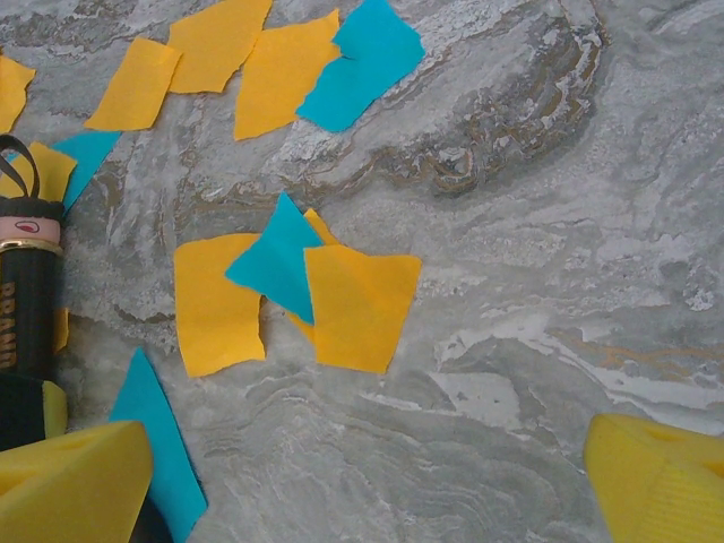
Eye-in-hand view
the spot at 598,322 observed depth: 0.168 metres
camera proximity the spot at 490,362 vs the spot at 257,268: the spot at 490,362
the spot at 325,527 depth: 0.174 metres
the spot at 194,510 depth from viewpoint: 0.189 metres
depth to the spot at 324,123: 0.219 metres
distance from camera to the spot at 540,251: 0.180 metres
